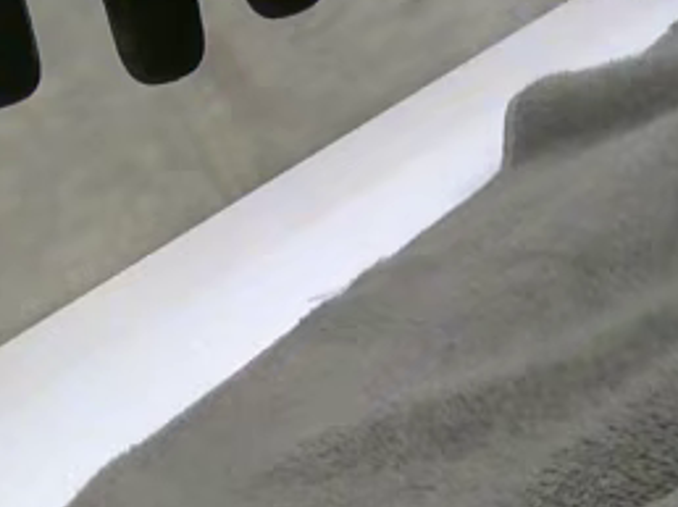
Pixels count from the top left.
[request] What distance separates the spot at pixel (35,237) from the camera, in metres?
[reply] 0.741 m
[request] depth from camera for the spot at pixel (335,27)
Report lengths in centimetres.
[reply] 81.9 cm
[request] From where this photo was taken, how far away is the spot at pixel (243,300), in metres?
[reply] 0.619 m
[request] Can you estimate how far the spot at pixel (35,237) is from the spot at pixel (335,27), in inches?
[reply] 11.2 in
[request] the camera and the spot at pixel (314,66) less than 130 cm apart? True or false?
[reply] true
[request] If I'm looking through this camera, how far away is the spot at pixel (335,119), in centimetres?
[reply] 82.9 cm
